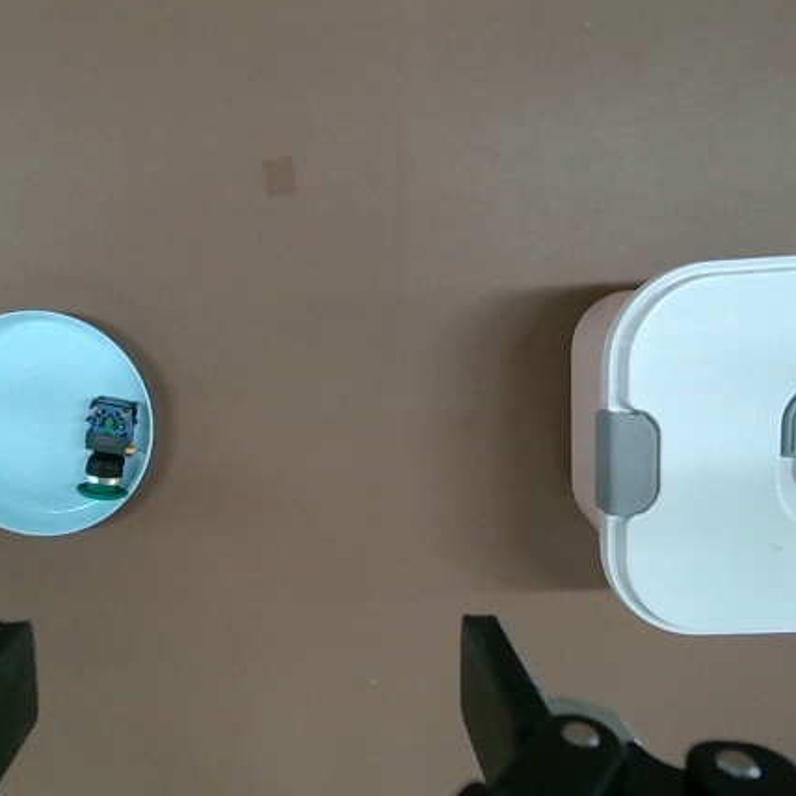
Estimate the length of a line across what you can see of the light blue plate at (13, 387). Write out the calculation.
True size ≈ 18.3 cm
Opposite edges: (38, 311), (38, 534)
Apparent size = 534 - 311 = 223 px
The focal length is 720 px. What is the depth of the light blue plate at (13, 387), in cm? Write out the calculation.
Distance from the camera = focal length * true size / apparent size = 720 * 18.3 / 223 = 59.1 cm
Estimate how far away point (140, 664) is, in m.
0.620
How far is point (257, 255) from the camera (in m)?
0.573
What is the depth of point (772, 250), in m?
0.567
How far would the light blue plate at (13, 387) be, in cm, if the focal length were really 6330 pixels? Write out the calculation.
Distance from the camera = focal length * true size / apparent size = 6330 * 18.3 / 223 = 519.5 cm
